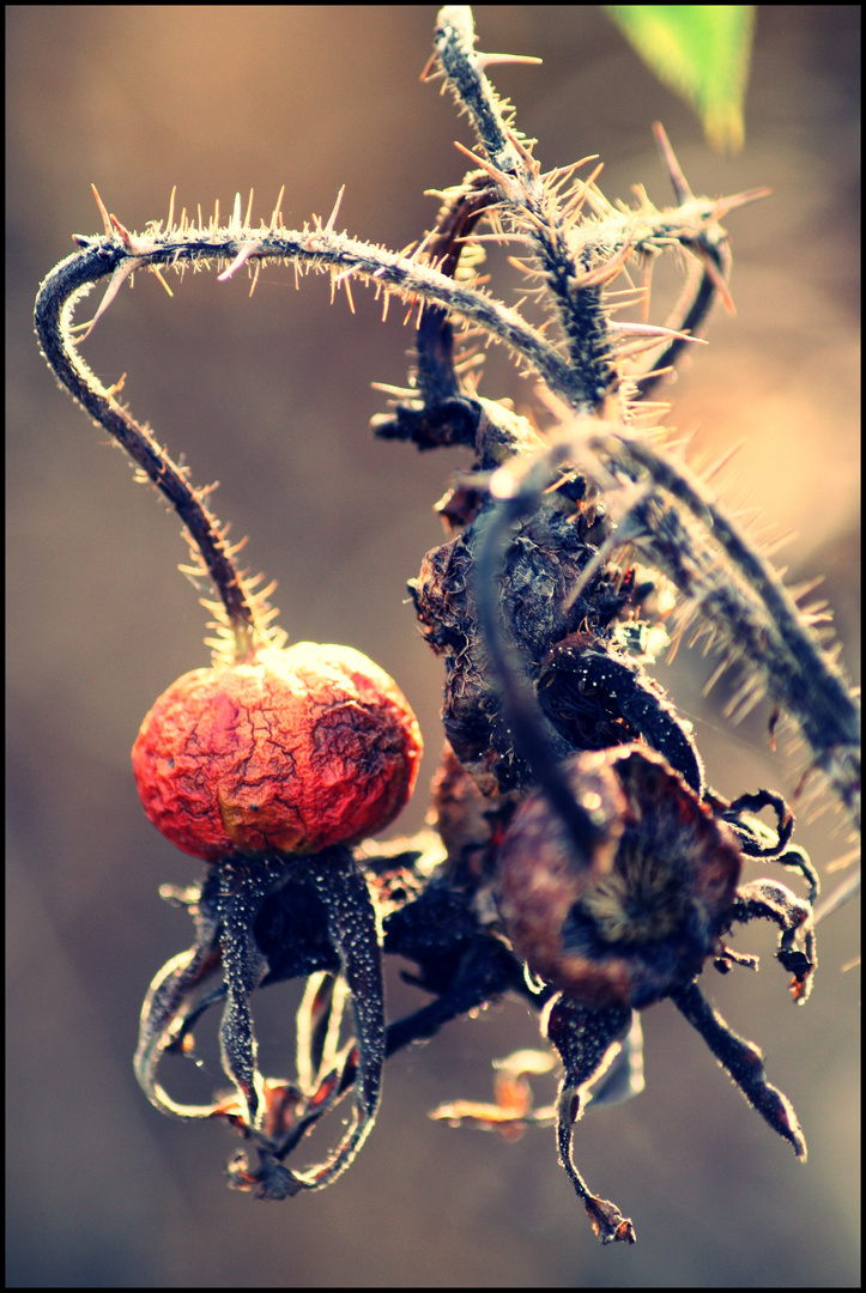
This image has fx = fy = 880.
How much jaw opening does the shriveled red fruit at x=277, y=754 require, in centimeters? A rough figure will do. Answer in JSON. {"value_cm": 2}
So how far away from us is the thorny stem at x=140, y=437 in this picture, in centimeters? A rough figure will do. Answer in JSON. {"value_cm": 6}
Camera distance of the shriveled red fruit at x=277, y=754, in centimeters? A rough figure will do. Answer in JSON. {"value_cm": 6}
